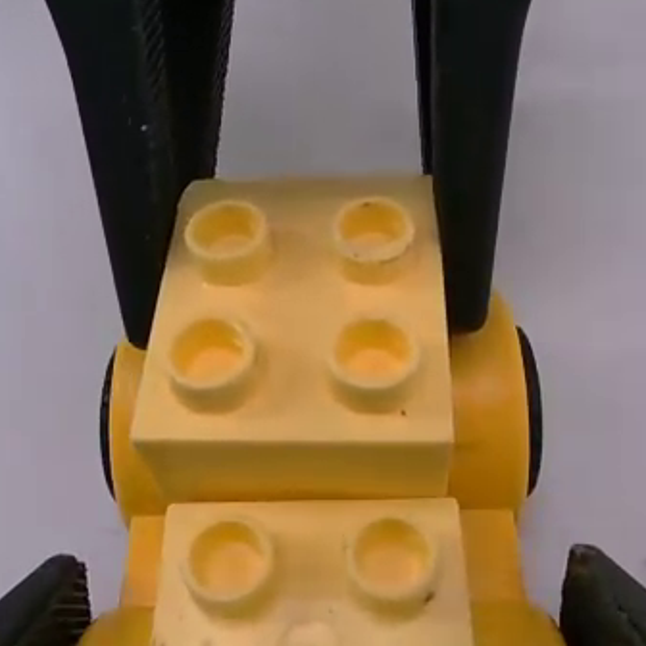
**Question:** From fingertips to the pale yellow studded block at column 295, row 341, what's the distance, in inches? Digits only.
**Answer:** 1.4

